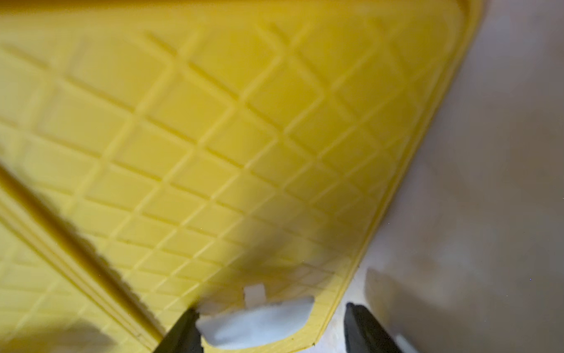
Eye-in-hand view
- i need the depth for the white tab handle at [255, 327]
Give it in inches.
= 3.5
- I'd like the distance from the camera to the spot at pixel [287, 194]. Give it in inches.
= 2.5
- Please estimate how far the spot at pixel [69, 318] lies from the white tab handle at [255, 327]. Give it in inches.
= 2.0
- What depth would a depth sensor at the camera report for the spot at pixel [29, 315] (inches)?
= 2.7
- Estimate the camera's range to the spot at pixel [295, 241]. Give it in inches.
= 3.1
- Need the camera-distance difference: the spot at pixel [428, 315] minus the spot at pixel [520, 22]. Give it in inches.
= 1.3
